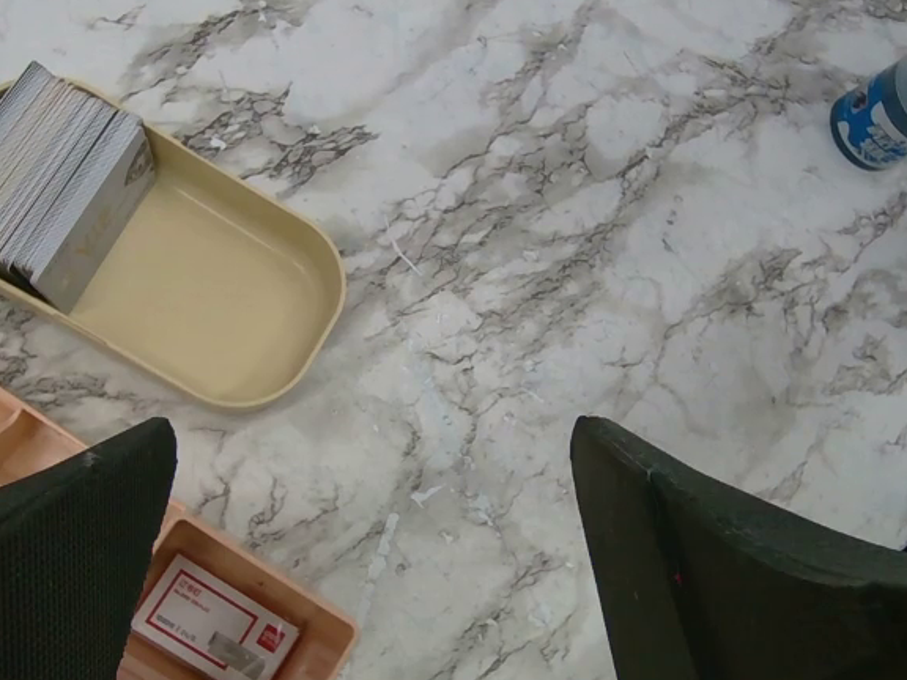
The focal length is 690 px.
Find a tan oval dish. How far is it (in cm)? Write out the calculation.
Position in the image: (211, 299)
Edge pixels: (89, 337), (195, 155)
Size in pixels = √((195 - 89)² + (337 - 155)²) = 211 px
Actual size ≈ 10.4 cm
Depth = focal length × actual size / size in pixels = 690 × 10.4 / 211 = 34.0 cm
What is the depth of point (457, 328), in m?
0.392
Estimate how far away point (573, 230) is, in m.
0.427
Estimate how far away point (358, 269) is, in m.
0.383
